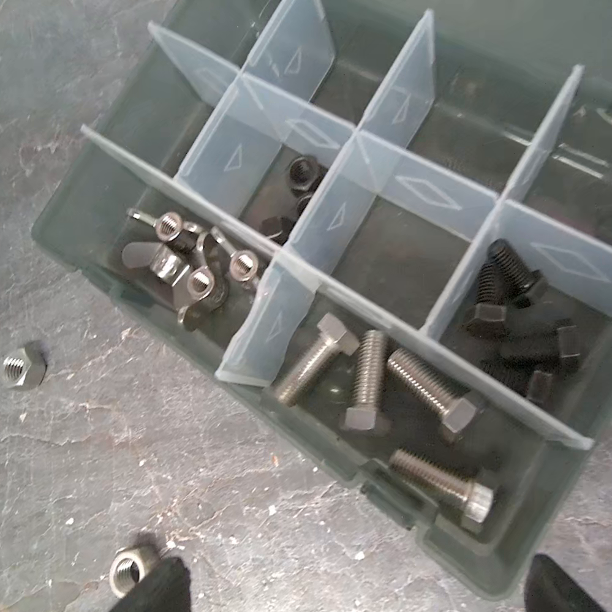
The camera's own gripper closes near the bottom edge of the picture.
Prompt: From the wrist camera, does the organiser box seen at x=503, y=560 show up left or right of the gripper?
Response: right

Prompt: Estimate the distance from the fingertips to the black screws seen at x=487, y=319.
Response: 0.137 metres

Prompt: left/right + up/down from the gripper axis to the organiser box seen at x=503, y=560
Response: right by 0.063 metres / down by 0.062 metres

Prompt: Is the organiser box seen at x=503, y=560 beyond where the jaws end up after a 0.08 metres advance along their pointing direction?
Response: no

